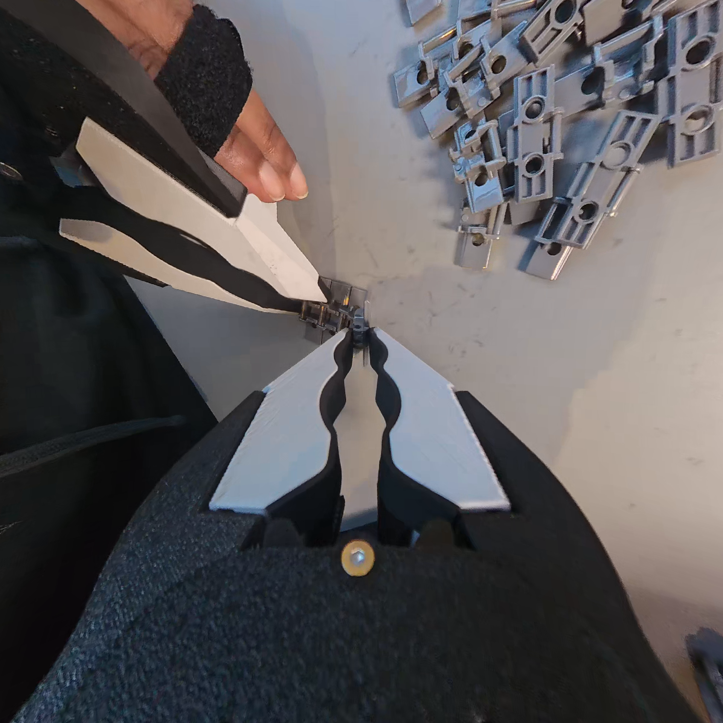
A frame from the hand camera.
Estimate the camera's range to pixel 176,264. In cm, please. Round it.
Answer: 13 centimetres.
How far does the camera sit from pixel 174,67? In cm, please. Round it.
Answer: 8 centimetres.
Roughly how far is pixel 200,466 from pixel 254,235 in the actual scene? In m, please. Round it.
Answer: 0.08 metres.
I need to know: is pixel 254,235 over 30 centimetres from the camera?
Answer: No.
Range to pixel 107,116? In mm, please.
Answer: 76 millimetres.
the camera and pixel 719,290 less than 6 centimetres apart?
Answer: No.
